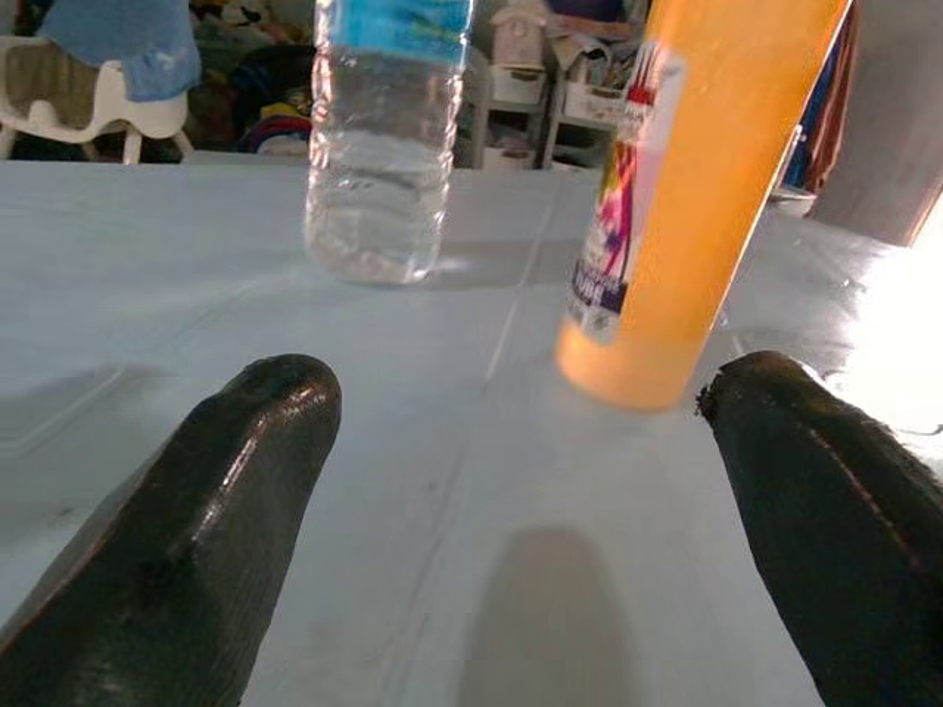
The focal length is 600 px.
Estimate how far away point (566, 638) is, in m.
0.125
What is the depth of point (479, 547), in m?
0.144
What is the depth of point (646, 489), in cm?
17.5
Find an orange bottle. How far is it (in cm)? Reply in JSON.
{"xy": [693, 206], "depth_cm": 19.2}
